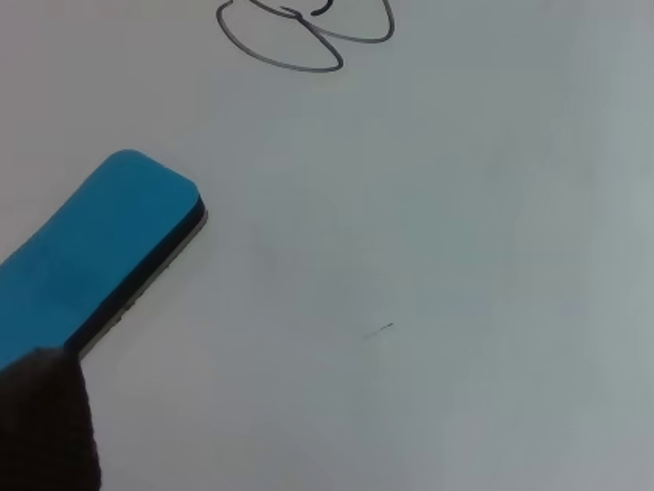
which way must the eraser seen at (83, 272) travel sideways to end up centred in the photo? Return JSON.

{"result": "right"}

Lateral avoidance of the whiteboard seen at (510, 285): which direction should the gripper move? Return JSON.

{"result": "left"}

